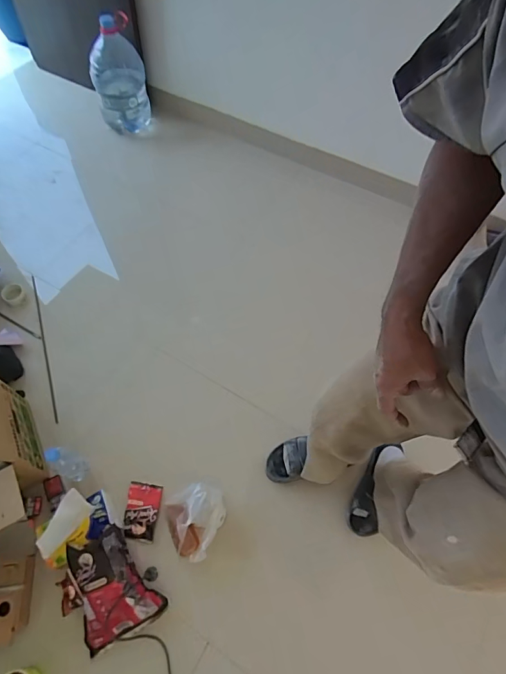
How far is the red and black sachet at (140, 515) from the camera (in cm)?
111.1
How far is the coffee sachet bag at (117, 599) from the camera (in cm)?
97.4
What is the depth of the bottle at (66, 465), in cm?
105.7
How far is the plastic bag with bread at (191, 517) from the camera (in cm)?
105.1
